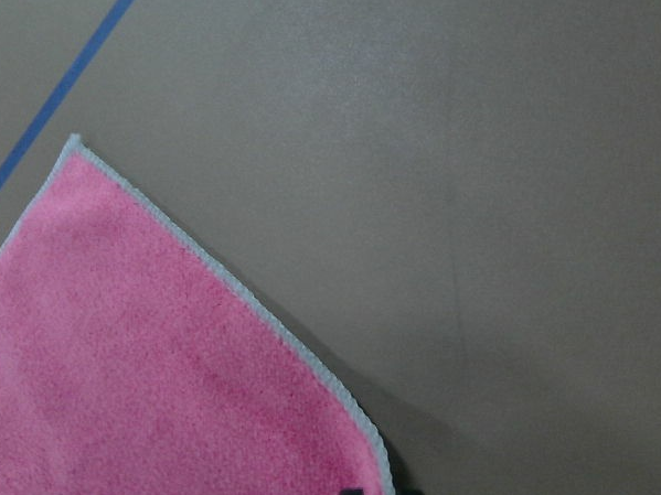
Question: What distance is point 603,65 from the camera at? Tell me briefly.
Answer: The z-distance from the camera to point 603,65 is 17.6 cm.

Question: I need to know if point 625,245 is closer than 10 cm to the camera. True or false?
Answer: False.

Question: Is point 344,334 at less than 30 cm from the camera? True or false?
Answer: True.

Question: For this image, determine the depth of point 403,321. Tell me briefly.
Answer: The camera is separated from point 403,321 by 18.7 cm.

